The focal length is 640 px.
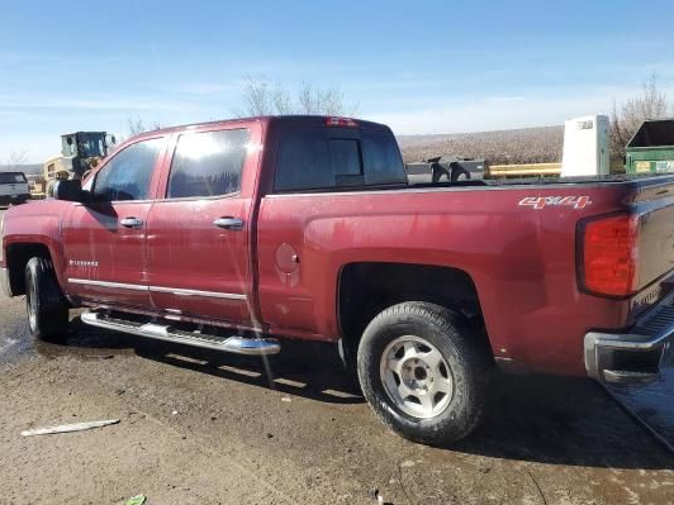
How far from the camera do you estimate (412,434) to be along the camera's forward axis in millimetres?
3711

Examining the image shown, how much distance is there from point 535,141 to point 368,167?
76.9 metres

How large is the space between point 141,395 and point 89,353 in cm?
144

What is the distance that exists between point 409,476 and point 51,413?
8.79ft

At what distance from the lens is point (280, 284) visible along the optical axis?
4.21 metres

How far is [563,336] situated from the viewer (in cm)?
313

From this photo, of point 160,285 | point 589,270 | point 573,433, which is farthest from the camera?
point 160,285

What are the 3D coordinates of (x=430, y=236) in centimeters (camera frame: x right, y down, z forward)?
(51, -9, 344)

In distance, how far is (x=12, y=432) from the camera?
14.0ft

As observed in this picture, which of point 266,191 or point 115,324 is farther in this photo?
point 115,324

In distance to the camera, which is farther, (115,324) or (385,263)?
(115,324)

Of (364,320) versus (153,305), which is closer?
(364,320)

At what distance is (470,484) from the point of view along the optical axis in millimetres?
3263

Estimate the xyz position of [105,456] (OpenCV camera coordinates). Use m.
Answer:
(-1.36, 1.21, 3.81)

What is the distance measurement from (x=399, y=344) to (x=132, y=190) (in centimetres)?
281

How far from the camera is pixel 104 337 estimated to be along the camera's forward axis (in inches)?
260

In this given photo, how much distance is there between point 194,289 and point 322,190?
1.20 m

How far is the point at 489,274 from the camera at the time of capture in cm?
328

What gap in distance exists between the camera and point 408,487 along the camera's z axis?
3.26 m

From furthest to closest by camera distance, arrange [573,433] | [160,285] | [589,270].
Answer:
[160,285] > [573,433] > [589,270]

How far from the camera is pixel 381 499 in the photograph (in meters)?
3.15

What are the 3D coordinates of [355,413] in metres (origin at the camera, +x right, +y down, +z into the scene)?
(0.13, 1.09, 4.28)

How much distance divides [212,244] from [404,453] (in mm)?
1977
